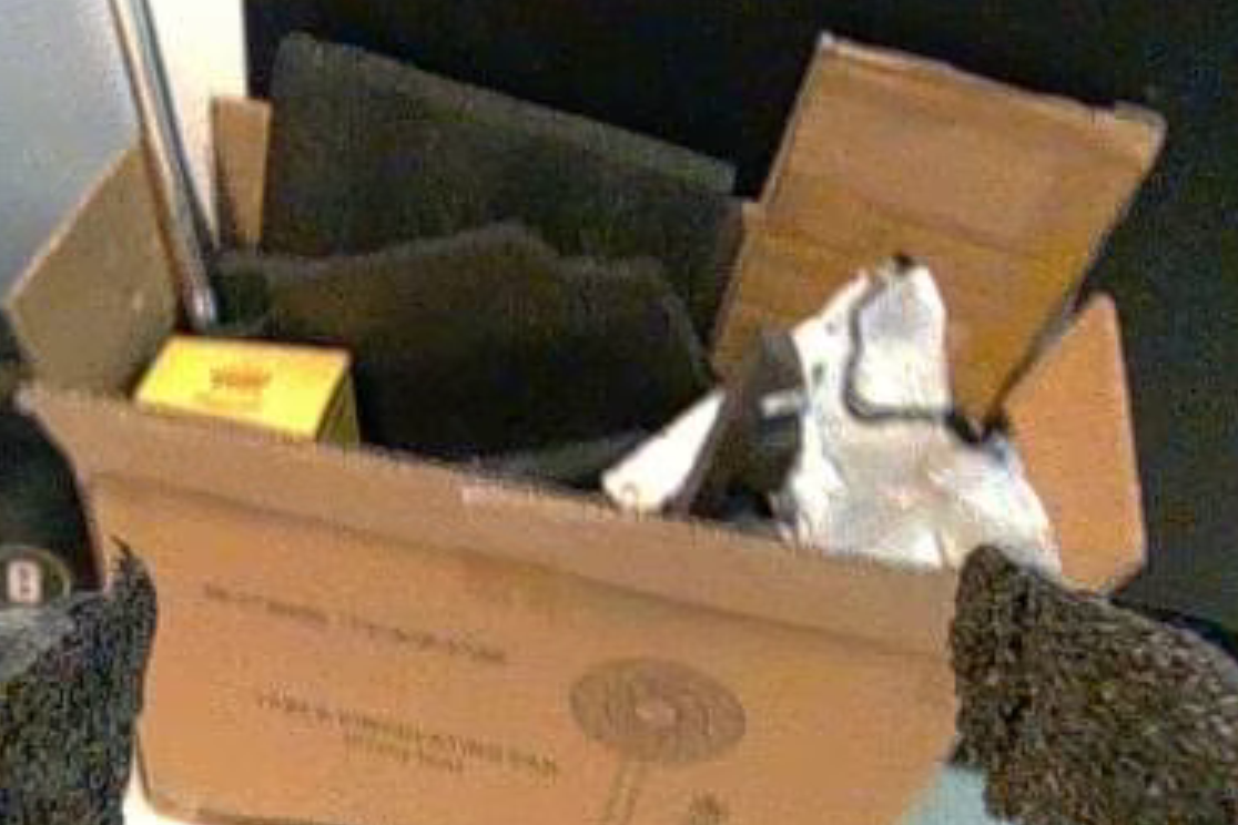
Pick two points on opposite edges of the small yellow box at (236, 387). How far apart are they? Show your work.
True size: about 10.1 cm
Endpoints: (142, 379), (351, 397)
Size in pixels = sqrt((351 - 142)^2 + (397 - 379)^2) = 210 px
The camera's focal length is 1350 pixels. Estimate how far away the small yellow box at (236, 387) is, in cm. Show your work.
Depth = focal length * true size / size in pixels = 1350 * 10.1 / 210 = 64.9 cm
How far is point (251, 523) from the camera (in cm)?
60.4
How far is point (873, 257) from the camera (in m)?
0.632
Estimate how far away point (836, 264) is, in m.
0.638
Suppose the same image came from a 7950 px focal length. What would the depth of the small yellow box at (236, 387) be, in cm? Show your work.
Depth = focal length * true size / size in pixels = 7950 * 10.1 / 210 = 382.4 cm
